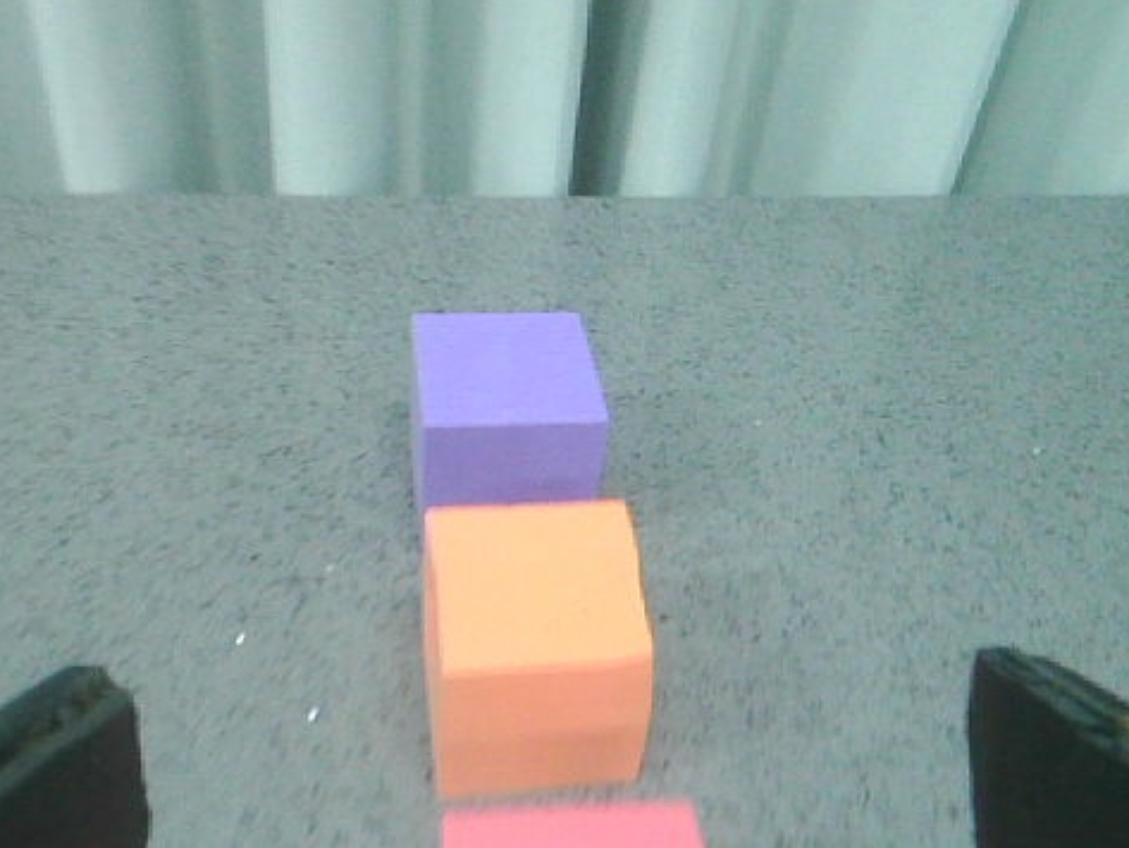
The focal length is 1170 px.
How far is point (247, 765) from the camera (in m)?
0.341
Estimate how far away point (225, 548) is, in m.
0.401
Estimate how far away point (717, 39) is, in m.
0.562
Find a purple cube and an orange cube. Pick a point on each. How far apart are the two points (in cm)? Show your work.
Purple cube: pixel (509, 414), depth ≈ 37.2 cm
Orange cube: pixel (535, 629), depth ≈ 30.8 cm
Offset in the image plane ≈ 6.0 cm
Depth offset = 37.2 − 30.8 = 6.4 cm
Distance = √(offset in the image plane² + depth offset²) = √(6.0² + 6.4²) = 8.8 cm
